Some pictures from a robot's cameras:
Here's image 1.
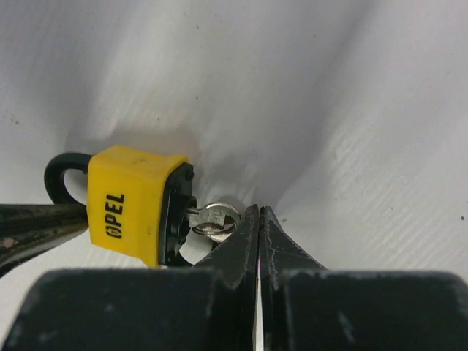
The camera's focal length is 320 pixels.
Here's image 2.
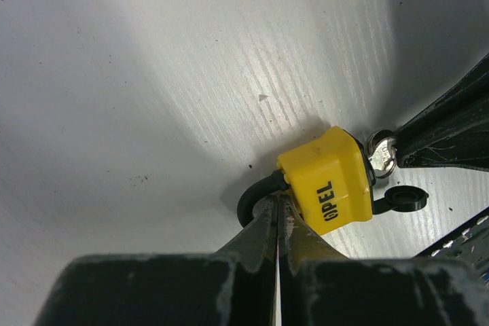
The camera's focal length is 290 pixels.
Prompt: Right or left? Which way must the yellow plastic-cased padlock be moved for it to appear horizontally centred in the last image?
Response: left

